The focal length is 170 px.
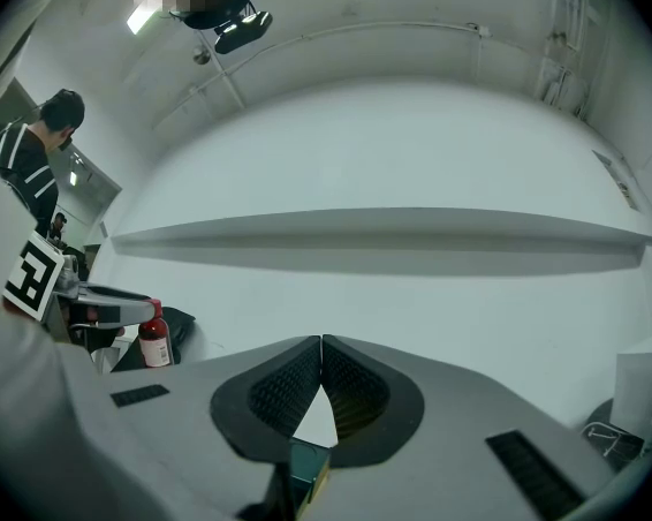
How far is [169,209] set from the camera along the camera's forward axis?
0.858 metres

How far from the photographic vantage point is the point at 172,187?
1014 mm

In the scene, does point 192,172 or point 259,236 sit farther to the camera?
point 192,172

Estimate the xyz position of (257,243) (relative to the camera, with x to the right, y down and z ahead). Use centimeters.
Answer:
(-31.0, -7.4, 75.1)

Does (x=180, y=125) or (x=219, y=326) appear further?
(x=180, y=125)

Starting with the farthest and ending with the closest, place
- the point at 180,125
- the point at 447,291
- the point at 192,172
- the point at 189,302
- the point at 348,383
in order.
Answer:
the point at 180,125 → the point at 192,172 → the point at 189,302 → the point at 447,291 → the point at 348,383

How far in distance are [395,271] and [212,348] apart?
77.0 centimetres

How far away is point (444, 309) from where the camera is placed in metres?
0.477

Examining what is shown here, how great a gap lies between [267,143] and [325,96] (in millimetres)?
694

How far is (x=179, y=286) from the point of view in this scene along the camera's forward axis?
782mm

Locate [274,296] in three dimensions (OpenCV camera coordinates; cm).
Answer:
(-19.1, 13.7, 63.1)

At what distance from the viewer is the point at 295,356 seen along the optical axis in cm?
8.5

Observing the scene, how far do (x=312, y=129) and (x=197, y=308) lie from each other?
107.4 centimetres

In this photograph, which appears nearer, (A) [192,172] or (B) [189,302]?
(B) [189,302]

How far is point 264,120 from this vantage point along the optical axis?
41.38 inches

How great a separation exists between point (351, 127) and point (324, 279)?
0.736 metres

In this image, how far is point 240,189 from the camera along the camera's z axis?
2.299ft

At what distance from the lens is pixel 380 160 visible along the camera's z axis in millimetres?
568

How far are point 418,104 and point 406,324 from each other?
3.755 feet

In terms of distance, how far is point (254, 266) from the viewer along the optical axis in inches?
27.81

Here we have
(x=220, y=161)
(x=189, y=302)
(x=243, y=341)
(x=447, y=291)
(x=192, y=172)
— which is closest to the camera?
(x=447, y=291)

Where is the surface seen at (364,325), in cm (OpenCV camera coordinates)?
(12.0, 20.3, 52.0)

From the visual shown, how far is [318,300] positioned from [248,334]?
0.299 metres
